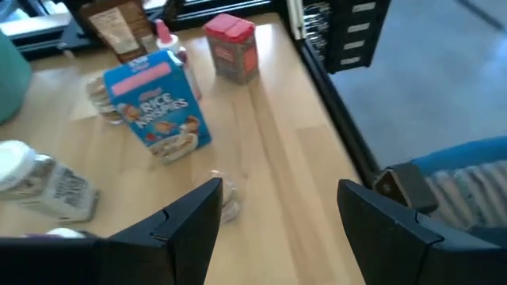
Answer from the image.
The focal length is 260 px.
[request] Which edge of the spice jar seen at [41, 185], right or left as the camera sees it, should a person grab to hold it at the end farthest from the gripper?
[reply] left
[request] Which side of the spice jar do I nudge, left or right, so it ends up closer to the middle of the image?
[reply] left
